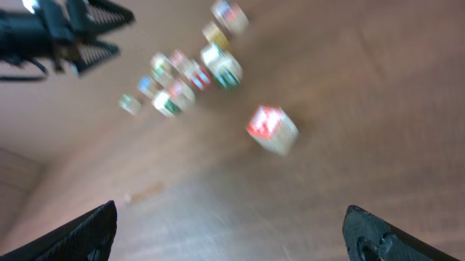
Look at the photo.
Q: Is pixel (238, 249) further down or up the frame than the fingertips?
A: Down.
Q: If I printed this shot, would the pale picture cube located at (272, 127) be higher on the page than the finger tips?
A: Yes.
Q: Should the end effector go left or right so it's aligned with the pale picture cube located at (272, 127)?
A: Right.
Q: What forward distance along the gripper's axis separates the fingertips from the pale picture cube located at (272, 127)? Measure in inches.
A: Roughly 4.9 in.
